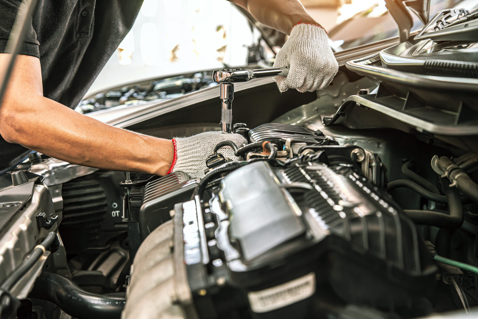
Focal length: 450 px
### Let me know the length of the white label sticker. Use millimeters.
Roughly 75 mm.

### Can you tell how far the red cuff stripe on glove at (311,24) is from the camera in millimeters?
Roughly 972 mm.

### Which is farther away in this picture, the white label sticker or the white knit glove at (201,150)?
The white knit glove.

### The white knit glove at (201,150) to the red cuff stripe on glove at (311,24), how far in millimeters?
Roughly 384 mm.

